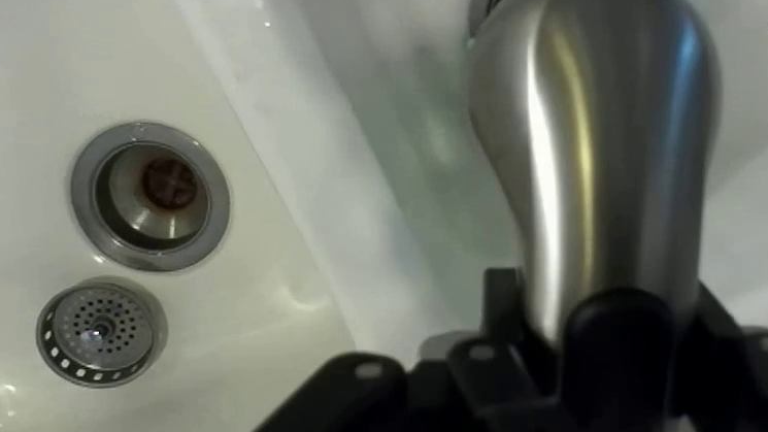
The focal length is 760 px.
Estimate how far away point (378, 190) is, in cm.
38.8
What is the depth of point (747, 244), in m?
0.438
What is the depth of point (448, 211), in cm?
54.1
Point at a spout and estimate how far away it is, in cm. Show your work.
Pixel: (594, 134)
Edge pixels: (494, 172), (717, 120)
Span in the image = sqrt((717 - 494)^2 + (172 - 120)^2) = 229 px
True span ≈ 4.4 cm
Distance = focal length * true span / span in the image = 760 * 4.4 / 229 = 14.6 cm
